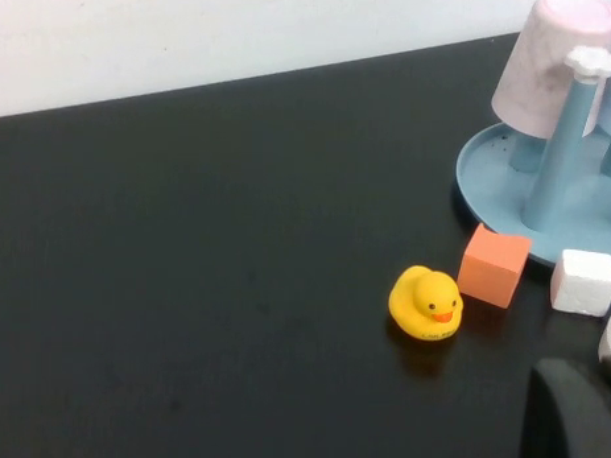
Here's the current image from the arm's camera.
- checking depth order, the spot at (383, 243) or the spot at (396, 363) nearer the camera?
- The spot at (396, 363) is closer.
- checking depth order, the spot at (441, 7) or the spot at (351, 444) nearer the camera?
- The spot at (351, 444) is closer.
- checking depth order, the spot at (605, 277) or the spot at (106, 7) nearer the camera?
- The spot at (605, 277) is closer.
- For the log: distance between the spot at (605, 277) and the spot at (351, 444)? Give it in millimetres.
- Estimated: 211 millimeters.
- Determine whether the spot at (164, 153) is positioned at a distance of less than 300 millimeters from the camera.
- no
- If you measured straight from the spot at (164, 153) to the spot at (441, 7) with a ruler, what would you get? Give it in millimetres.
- It comes to 350 millimeters.
